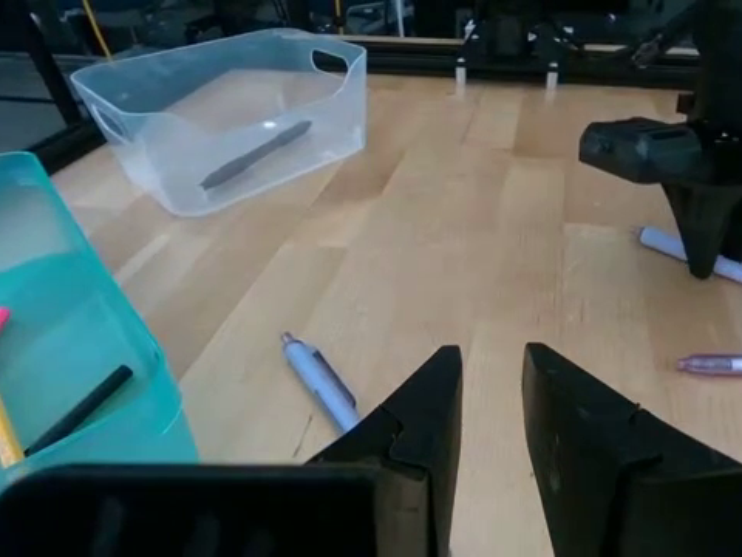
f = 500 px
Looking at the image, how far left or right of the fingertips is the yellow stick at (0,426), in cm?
Left 20.2 centimetres
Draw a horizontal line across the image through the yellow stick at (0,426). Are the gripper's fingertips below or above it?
Above
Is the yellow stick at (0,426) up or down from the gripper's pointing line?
Down
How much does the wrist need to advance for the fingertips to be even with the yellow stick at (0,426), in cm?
8.2 centimetres
